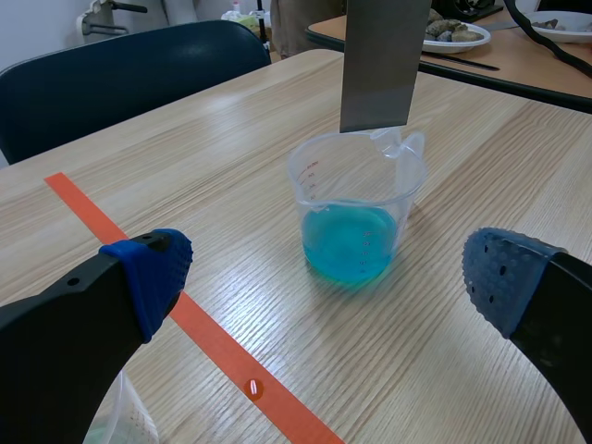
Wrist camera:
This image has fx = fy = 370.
- Quick one: depth of the strip seen at (378, 65), in cm? Roughly is fine. Format: JSON
- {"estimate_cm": 19}
- Quick one: depth of the spot at (60, 297), in cm? Roughly is fine. Format: JSON
- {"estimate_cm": 7}
- Quick one: depth of the spot at (551, 136), in cm? Roughly is fine. Format: JSON
- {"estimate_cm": 43}
- Quick one: depth of the spot at (530, 218), in cm? Roughly is fine. Format: JSON
- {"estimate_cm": 33}
- Quick one: depth of the spot at (186, 192), in cm? Roughly is fine. Format: JSON
- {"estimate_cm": 37}
- Quick one: depth of the spot at (262, 428), in cm? Roughly is fine. Format: JSON
- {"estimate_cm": 21}
- The spot at (497, 236) is how far from the camera, in cm? Roughly is fine. Format: JSON
- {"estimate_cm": 9}
